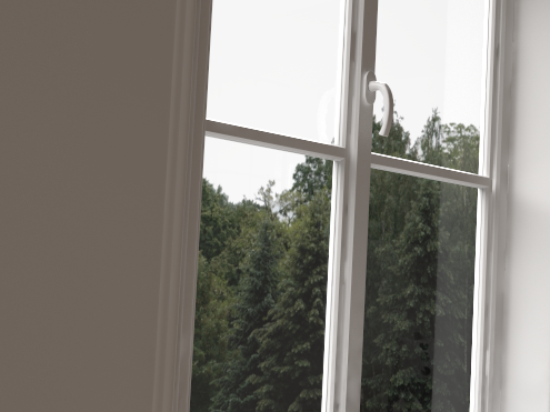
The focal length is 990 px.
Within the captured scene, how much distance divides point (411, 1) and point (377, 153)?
1.23ft

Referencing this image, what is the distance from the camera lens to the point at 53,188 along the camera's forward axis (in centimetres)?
133

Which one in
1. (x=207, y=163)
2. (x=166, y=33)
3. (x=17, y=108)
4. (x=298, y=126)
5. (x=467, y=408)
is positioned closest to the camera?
(x=17, y=108)

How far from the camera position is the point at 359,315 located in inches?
78.6

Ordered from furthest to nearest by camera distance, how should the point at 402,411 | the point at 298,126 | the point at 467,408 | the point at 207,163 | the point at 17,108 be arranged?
the point at 467,408 → the point at 402,411 → the point at 298,126 → the point at 207,163 → the point at 17,108

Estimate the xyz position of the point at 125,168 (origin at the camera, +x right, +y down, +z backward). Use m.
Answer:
(-0.21, -0.05, -1.41)

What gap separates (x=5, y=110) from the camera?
1.29m

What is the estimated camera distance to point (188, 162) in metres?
1.50

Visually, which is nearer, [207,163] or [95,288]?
[95,288]

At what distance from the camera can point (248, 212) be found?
72.7 inches

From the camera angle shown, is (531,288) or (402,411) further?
(531,288)

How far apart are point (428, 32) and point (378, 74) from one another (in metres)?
0.21

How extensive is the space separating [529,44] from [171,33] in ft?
3.90

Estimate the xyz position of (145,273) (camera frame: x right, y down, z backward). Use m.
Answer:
(-0.19, 0.10, -1.43)

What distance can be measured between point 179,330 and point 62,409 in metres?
0.22

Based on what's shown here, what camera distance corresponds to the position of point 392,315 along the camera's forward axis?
6.95ft

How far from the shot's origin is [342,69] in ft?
6.66

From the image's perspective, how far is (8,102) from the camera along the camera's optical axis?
1295mm

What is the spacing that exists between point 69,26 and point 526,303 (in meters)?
1.37

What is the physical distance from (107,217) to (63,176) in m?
0.09

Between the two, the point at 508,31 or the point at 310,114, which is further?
the point at 508,31

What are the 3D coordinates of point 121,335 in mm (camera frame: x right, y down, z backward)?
(-214, 183, -1400)

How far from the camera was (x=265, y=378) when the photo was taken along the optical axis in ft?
6.11
